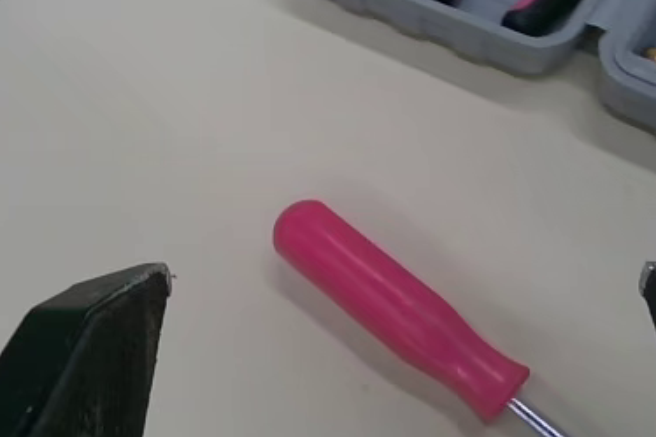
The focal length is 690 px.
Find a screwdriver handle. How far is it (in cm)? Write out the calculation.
Location: (386, 299)
Endpoints: (283, 215), (508, 399)
Span in pixels = sqrt((508 - 283)^2 + (399 - 215)^2) = 291 px
Physical span: about 8.4 cm
Depth = focal length * physical span / span in pixels = 690 * 8.4 / 291 = 19.9 cm
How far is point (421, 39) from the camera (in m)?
0.254
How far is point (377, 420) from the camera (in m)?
0.199
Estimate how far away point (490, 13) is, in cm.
24.8
